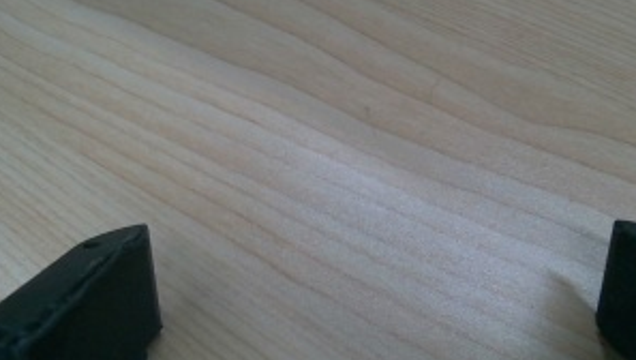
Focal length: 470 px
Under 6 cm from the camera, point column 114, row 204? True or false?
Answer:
False.
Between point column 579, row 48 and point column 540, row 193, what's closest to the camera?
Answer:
Point column 540, row 193.
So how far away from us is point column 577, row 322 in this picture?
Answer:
Approx. 9.5 cm.
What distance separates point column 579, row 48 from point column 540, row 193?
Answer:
Approx. 5.2 cm.
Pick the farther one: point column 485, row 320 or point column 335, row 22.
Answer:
Point column 335, row 22.
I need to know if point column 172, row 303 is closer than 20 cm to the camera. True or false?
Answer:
True.
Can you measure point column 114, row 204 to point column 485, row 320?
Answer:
Approx. 8.9 cm.
